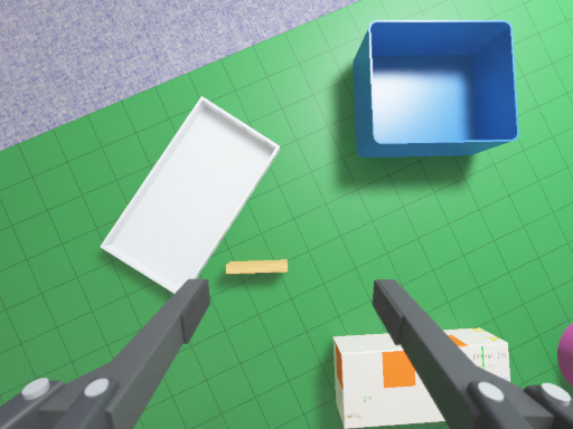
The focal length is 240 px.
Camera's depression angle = 87°
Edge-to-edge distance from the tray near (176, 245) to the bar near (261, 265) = 2.1 cm
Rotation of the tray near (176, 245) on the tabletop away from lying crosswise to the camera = 58°
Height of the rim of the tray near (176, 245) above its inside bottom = 1.2 cm
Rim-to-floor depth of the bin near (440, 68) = 4.8 cm
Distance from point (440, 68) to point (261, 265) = 31.1 cm
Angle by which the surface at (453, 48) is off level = 90°
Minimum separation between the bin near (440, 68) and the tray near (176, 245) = 9.0 cm
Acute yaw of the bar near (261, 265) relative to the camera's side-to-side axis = 2°
